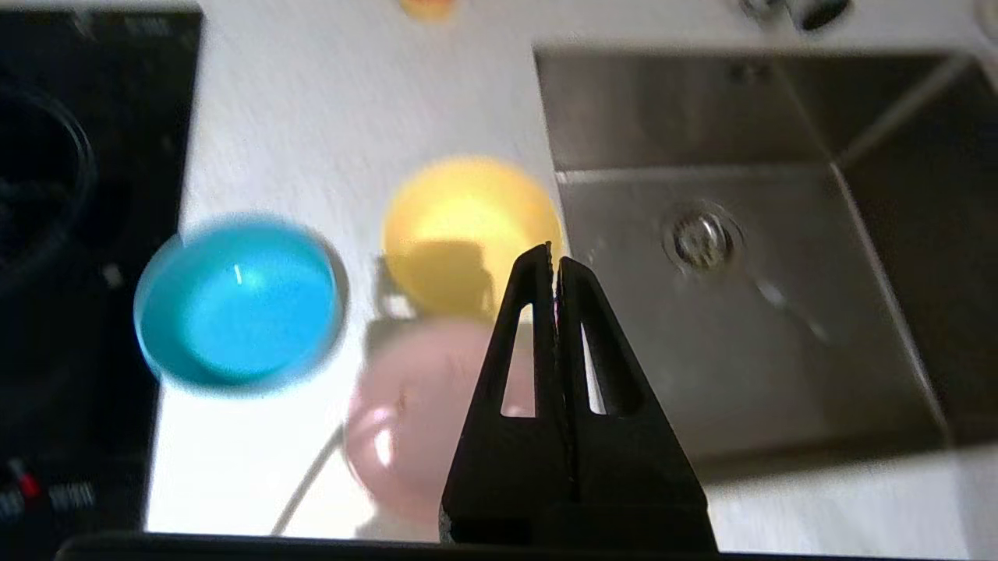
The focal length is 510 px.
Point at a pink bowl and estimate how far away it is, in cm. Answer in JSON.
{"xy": [420, 413], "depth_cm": 34.3}
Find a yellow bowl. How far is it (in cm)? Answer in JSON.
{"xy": [467, 230], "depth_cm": 39.1}
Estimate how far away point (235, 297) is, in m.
0.352
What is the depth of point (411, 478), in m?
0.328
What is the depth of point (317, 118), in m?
0.416
